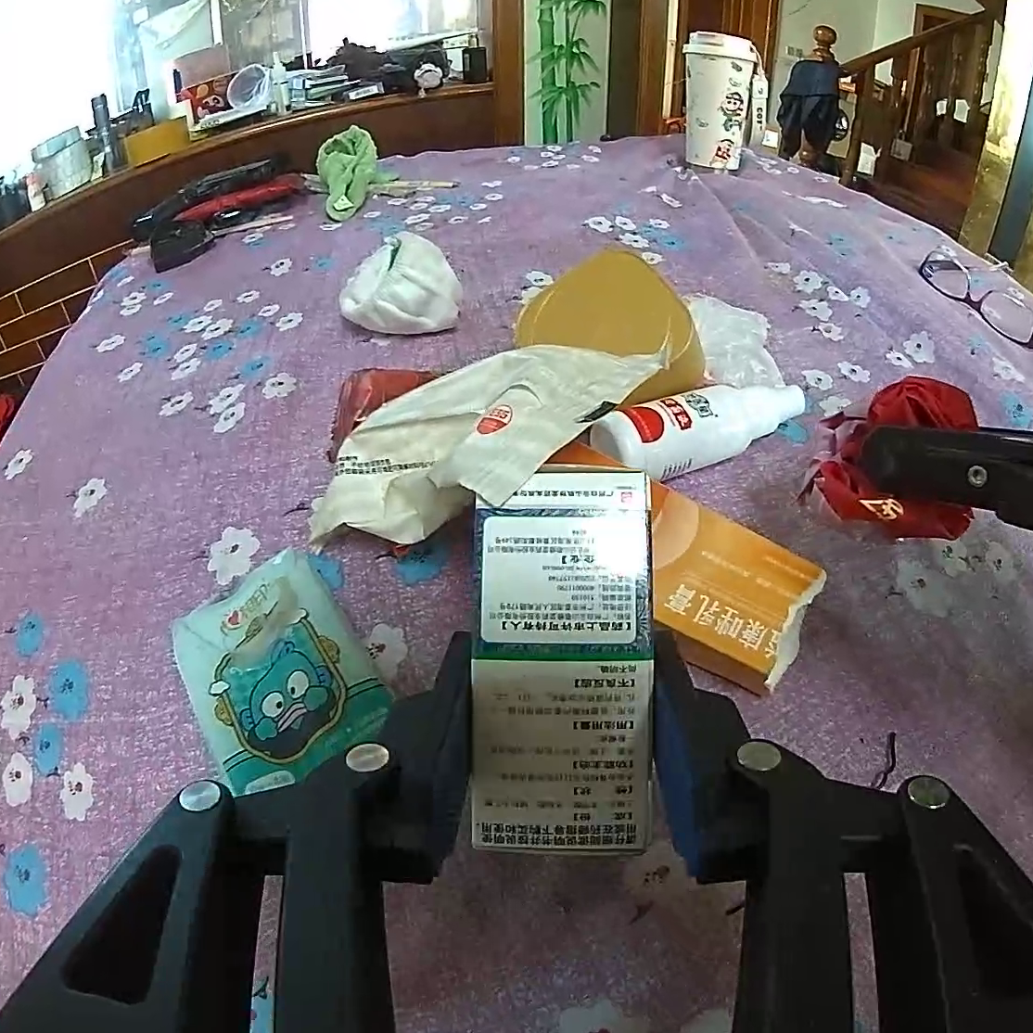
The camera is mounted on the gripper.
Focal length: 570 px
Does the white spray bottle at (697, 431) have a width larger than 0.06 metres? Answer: Nope.
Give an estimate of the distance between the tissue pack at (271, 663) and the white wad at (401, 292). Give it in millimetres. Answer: 198 millimetres.
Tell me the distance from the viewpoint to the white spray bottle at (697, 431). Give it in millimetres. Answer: 205 millimetres.
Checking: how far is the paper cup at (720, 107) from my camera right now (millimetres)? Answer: 538 millimetres.
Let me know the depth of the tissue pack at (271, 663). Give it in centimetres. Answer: 14.0 centimetres.
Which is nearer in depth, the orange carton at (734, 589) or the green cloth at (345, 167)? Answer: The orange carton.
